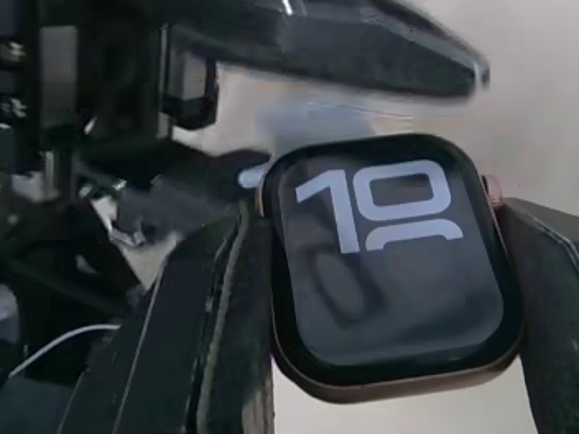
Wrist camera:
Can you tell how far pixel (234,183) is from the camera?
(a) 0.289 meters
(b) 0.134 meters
(b) 0.134 meters
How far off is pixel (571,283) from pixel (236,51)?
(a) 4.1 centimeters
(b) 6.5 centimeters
(b) 6.5 centimeters
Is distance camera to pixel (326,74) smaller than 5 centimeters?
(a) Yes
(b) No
(b) No
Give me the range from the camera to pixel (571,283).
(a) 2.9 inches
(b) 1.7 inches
(a) 2.9 inches
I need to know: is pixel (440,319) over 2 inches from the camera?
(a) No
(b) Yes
(b) Yes
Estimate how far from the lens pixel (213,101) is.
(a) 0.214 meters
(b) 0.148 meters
(b) 0.148 meters
